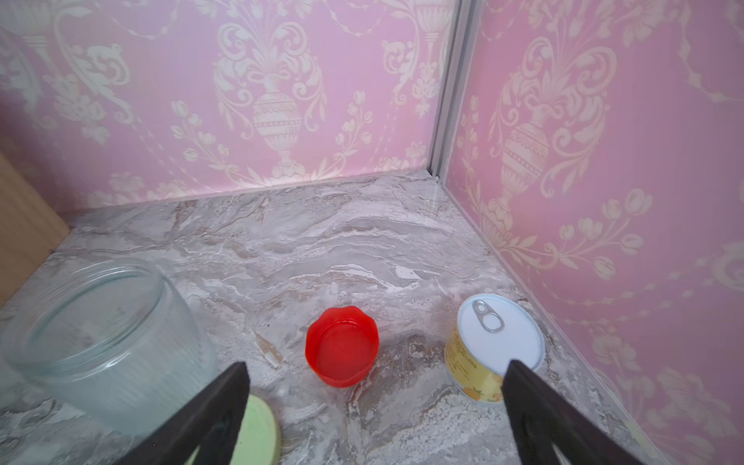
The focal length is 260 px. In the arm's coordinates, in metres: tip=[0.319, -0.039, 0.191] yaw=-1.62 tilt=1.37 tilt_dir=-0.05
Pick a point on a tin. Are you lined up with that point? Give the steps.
Tin: at (502, 333)
Where the gripper would land, going straight down: below the image
Error right in the image ≈ 0.117 m
Error up in the image ≈ 0.089 m
Image right, in the arm's axes = (cos(yaw), sin(yaw)) = (cos(-1.62), sin(-1.62)) = (-0.049, -0.999)
Image up, in the arm's axes = (-sin(yaw), cos(yaw)) = (0.999, -0.049)
Move = error right × image right + error up × image up = 0.117 × (-0.049, -0.999) + 0.089 × (0.999, -0.049) = (0.083, -0.121) m
New position = tip + move = (0.319, -0.039) + (0.083, -0.121) = (0.402, -0.160) m
Distance to move = √(0.083² + (-0.121)²) = 0.147 m
Lined up (within 0.02 m)? 0.147 ≥ 0.02, so no
